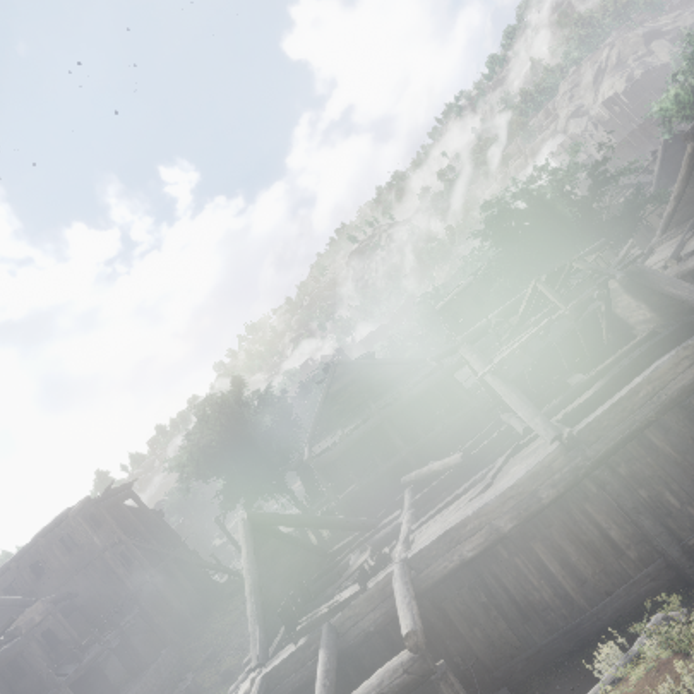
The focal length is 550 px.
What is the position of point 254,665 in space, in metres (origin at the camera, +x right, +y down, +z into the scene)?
(-2.37, 7.95, 13.69)

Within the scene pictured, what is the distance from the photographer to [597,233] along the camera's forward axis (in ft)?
111

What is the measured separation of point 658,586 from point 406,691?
18.4ft

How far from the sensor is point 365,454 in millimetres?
31734

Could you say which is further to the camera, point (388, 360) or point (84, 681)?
point (388, 360)

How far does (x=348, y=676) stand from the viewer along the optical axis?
12.7 metres

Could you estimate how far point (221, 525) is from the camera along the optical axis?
131 ft

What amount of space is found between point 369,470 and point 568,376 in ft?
47.1

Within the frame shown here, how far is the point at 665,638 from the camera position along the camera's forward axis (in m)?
6.27

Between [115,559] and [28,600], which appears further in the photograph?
[115,559]

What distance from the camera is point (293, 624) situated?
1368 centimetres

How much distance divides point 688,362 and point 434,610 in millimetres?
7609

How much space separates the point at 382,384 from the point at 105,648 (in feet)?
62.1

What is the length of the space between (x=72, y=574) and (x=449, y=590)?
2495cm

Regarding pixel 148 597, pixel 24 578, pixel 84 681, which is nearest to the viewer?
pixel 84 681

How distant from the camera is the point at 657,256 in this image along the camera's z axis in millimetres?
22419

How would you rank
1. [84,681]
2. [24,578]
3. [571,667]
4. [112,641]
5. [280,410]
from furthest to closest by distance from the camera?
1. [280,410]
2. [24,578]
3. [112,641]
4. [84,681]
5. [571,667]

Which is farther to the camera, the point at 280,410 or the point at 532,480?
the point at 280,410

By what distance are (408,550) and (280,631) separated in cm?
525

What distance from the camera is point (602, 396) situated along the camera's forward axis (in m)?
14.4

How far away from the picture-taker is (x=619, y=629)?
11.8 m

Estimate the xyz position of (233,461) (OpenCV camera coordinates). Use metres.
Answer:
(-8.78, 8.77, 41.37)

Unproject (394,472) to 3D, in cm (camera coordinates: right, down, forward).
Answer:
(256, 708, 3141)
